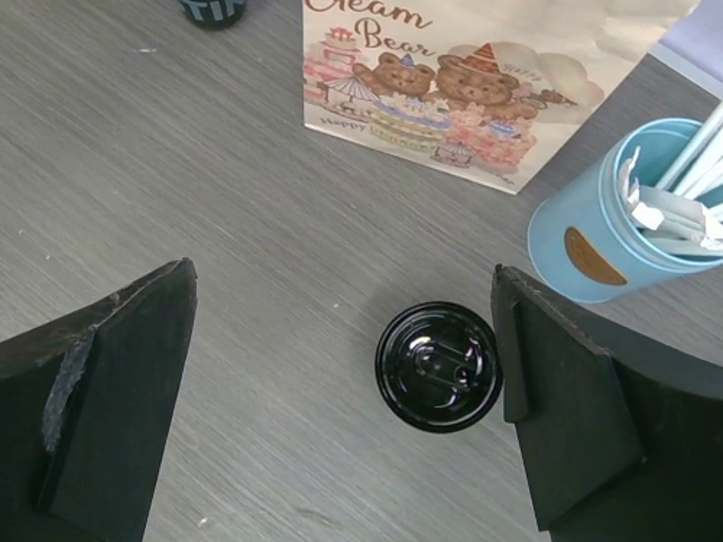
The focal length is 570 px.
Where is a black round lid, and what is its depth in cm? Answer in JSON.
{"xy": [438, 369], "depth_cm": 40.9}
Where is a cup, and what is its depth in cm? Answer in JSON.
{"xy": [586, 246], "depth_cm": 41.9}
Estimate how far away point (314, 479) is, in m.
0.445
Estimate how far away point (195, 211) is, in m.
0.505
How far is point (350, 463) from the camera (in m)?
0.451
